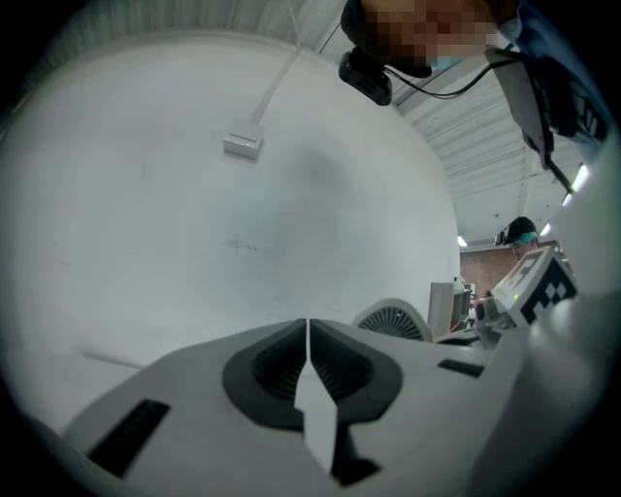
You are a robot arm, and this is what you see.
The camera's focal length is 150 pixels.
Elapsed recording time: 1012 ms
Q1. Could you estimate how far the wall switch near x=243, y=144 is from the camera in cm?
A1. 28.9 centimeters

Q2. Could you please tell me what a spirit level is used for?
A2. A spirit level is used to check whether a surface is perfectly horizontal or vertical.

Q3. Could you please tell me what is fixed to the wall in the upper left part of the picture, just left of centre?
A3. A small white box with a cable conduit

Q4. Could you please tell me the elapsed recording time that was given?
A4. 1012 ms

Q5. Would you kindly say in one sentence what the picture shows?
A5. It shows a wide-angle view past a gripper towards a white wall, with two people and some equipment off to the right.

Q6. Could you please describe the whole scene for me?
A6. This is a fisheye view from a gripper, whose grey body and dark ribbed fingers fill the lower part of the picture in front of a plain white wall. A person with a dark device on their head leans in at the top right, with their face blurred out. Further back on the right are another person in a cap, a light-coloured device with a black-and-white marker pattern, and a ribbed ceiling with bright lights.

